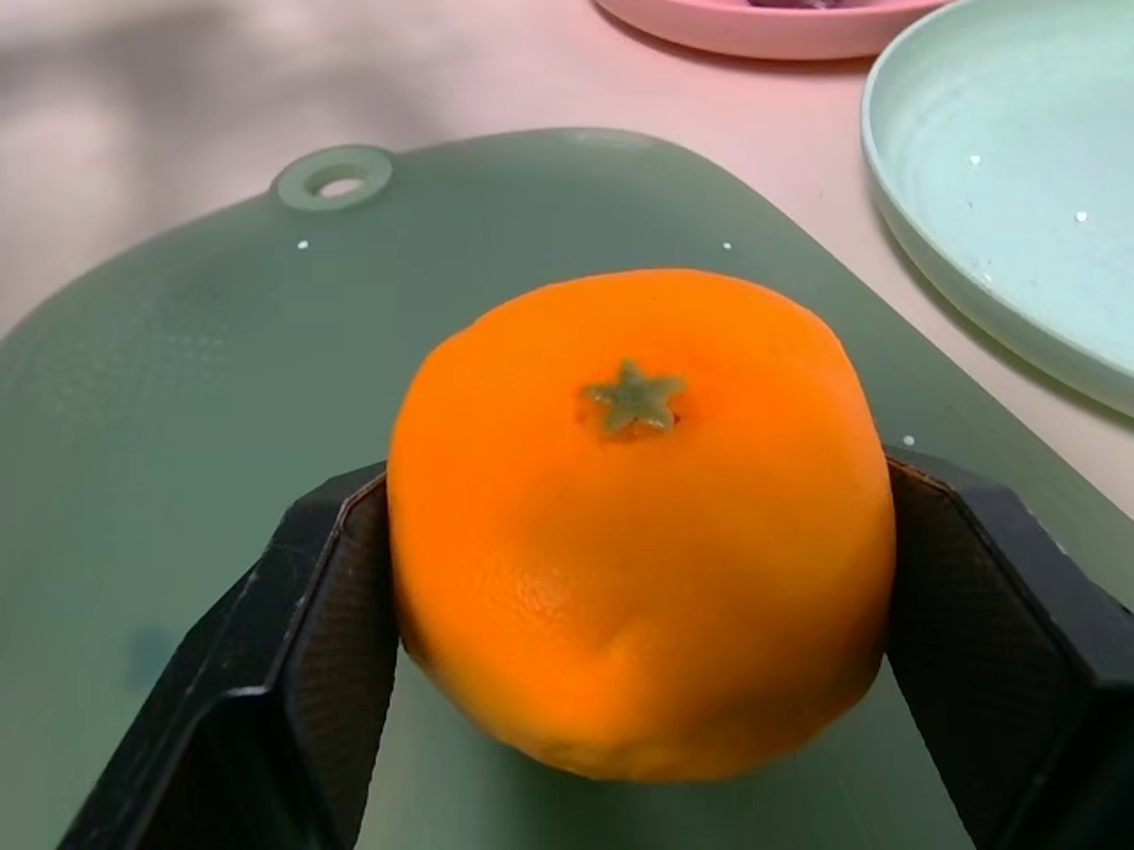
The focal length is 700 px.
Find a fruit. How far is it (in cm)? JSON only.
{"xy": [640, 486], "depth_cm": 6.9}
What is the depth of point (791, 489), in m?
0.069
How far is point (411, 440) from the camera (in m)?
0.081
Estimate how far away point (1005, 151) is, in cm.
19.9
